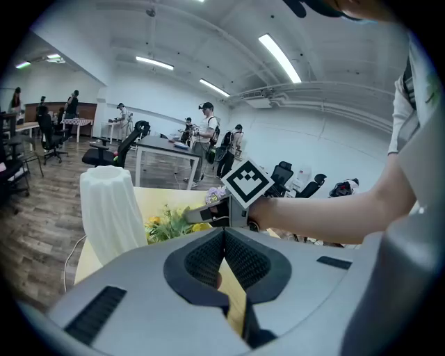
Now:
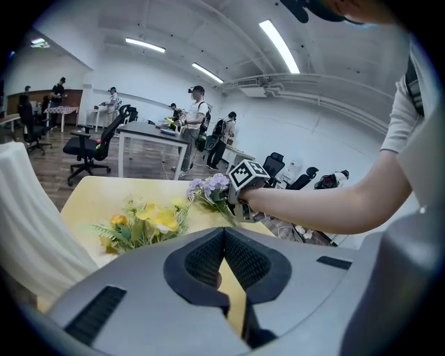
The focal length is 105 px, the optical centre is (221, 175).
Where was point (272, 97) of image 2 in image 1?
[277, 107]
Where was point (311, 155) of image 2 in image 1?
[318, 162]
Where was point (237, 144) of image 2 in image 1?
[245, 154]
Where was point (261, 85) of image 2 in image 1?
[265, 96]
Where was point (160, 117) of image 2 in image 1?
[171, 131]
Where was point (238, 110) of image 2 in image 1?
[245, 122]
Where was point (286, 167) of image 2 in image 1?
[295, 175]
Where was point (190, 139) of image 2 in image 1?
[201, 152]
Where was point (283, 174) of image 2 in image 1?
[292, 182]
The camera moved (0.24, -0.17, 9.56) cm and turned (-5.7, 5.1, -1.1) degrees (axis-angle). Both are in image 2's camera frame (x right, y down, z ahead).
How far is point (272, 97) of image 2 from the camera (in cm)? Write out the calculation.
Match in image 1: (277, 107)
Lens distortion: too large to triangulate
Depth ≈ 333.8 cm
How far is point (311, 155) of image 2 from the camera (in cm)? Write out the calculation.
Match in image 1: (318, 162)
Lens distortion: too large to triangulate
Depth ≈ 250.3 cm
